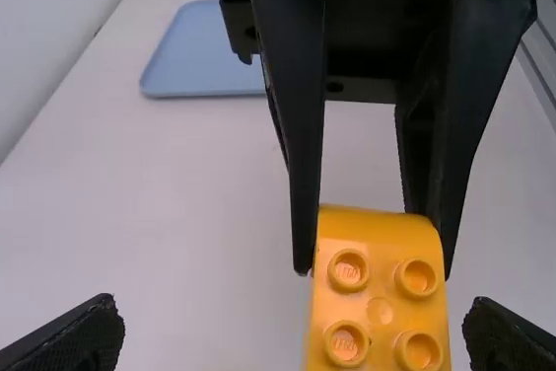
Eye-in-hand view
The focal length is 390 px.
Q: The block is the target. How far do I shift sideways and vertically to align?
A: Right: 2.0 centimetres, up: 0.8 centimetres
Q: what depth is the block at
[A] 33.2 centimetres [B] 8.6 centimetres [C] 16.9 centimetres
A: [B]
